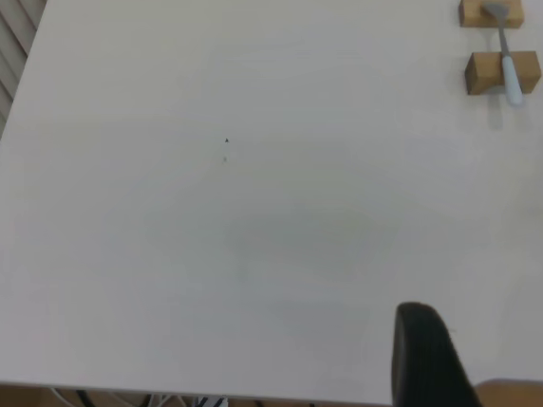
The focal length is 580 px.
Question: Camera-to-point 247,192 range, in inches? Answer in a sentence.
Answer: Seen from the camera, point 247,192 lies at a depth of 21.4 inches.

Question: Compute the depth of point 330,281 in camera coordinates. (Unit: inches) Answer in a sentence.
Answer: The camera depth at point 330,281 is 19.7 inches.

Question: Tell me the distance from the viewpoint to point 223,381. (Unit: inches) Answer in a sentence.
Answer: The range from the camera to point 223,381 is 18.4 inches.

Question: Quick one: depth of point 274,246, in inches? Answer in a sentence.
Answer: Seen from the camera, point 274,246 lies at a depth of 20.4 inches.

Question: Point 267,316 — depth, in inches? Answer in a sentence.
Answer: Point 267,316 sits 19.3 inches from the camera.

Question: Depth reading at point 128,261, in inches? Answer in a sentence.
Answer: Looking through the camera, point 128,261 is about 20.5 inches away.

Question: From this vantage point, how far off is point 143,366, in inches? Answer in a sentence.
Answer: The camera depth at point 143,366 is 18.8 inches.

